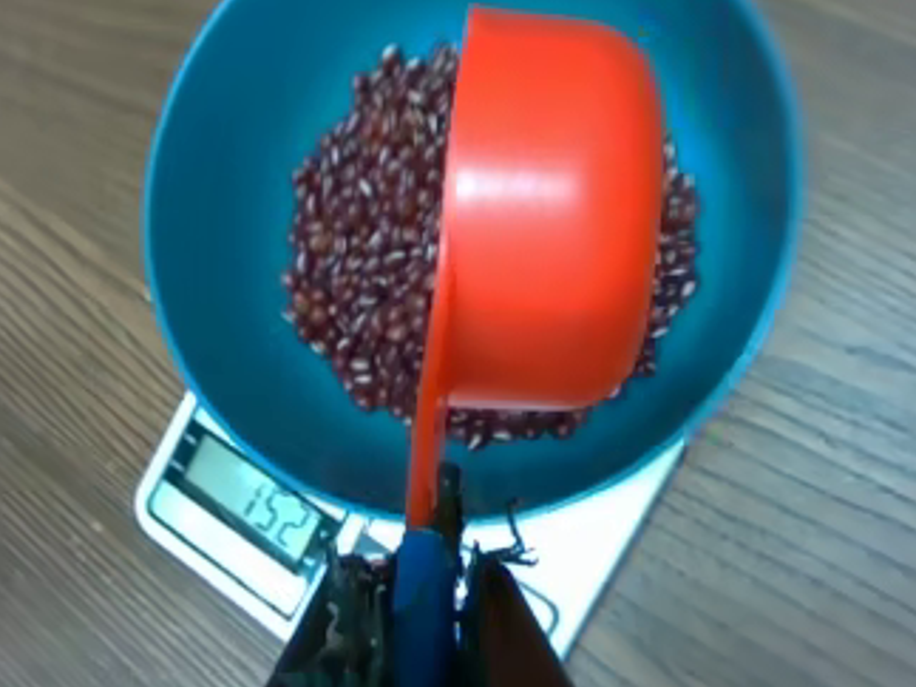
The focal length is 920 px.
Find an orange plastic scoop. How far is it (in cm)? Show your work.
Location: (554, 157)
Opposite edges: (438, 265), (649, 292)
Size in the image = √((649 - 438)² + (292 - 265)²) = 213 px
Actual size ≈ 3.0 cm
Depth = focal length × actual size / size in the image = 920 × 3.0 / 213 = 13.0 cm
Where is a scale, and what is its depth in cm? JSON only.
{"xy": [225, 518], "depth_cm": 31.7}
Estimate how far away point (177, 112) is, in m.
0.252
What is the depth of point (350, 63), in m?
0.293
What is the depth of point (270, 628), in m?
0.306
